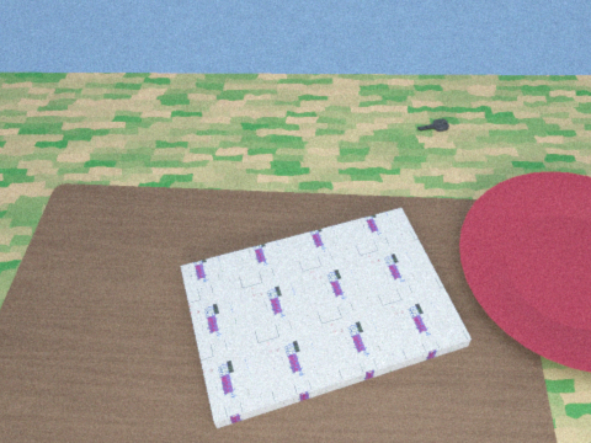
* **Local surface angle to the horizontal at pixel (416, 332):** 0°
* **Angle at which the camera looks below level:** 52°
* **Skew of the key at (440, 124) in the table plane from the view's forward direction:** 83°
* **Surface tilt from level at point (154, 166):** 0°
